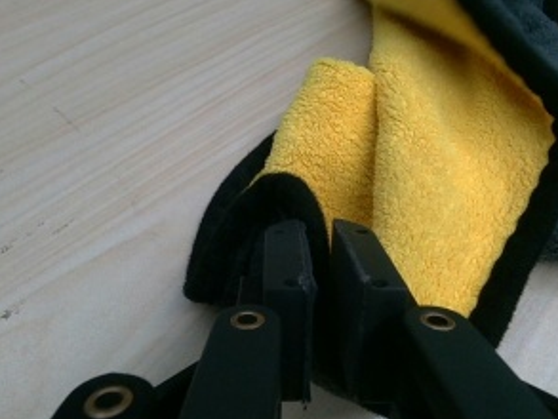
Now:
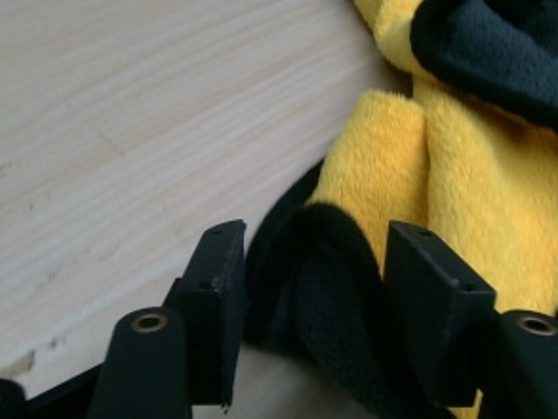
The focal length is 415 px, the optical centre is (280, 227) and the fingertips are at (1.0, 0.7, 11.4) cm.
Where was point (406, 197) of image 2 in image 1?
[355, 161]
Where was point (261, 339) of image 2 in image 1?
[215, 300]
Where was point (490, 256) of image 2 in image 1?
[429, 216]
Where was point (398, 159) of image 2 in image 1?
[348, 124]
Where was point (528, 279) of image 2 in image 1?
[468, 235]
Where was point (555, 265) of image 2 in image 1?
[495, 222]
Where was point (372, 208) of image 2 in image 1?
[322, 173]
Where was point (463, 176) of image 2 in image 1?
[406, 140]
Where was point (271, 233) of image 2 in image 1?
[226, 201]
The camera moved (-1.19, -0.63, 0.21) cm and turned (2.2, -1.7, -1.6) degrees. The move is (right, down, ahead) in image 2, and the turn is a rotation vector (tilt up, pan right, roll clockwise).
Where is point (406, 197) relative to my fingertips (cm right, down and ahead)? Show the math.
In image 1: (355, 161)
Lens distortion: small
Corrected for the turn = (355, 161) rotated by (-2.2, 1.7, 1.6) degrees = (369, 179)
Parallax in x = 369 - 406 = -37 px
Pixels from centre = 369 - 280 = 89 px
Depth = (focal length * move right - pixels from centre * move ahead) / parallax = (415 * (-1.19) - 89 * 0.21) / (-37) = (-493.85 - 18.69) / (-37) = -512.54 / (-37) = 13.9 cm
Right of the camera = (x - centre x) * depth / focal length = (406 - 280) * 13.9 / 415 = 4.2 cm
Down from the camera = (y - centre y) * depth / focal length = (197 - 227) * 13.9 / 415 = -1.0 cm
Offset = (right, down, depth) - fingertips = (4.2, -1.0, 13.9) - (1.0, 0.7, 11.4) = (3.2, -1.7, 2.5) cm
Is that point where the fingertips would close? no
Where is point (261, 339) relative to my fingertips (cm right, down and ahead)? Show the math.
In image 1: (215, 300)
Lens distortion: small
Corrected for the turn = (215, 300) rotated by (-2.2, 1.7, 1.6) degrees = (225, 315)
Parallax in x = 225 - 261 = -36 px
Pixels from centre = 225 - 280 = -55 px
Depth = (focal length * move right - pixels from centre * move ahead) / parallax = (415 * (-1.19) - (-55) * 0.21) / (-36) = (-493.85 - (-11.55)) / (-36) = -482.3 / (-36) = 13.4 cm
Right of the camera = (x - centre x) * depth / focal length = (261 - 280) * 13.4 / 415 = -0.6 cm
Down from the camera = (y - centre y) * depth / focal length = (339 - 227) * 13.4 / 415 = 3.6 cm
Offset = (right, down, depth) - fingertips = (-0.6, 3.6, 13.4) - (1.0, 0.7, 11.4) = (-1.6, 2.9, 2.0) cm
Is that point where the fingertips would close? no
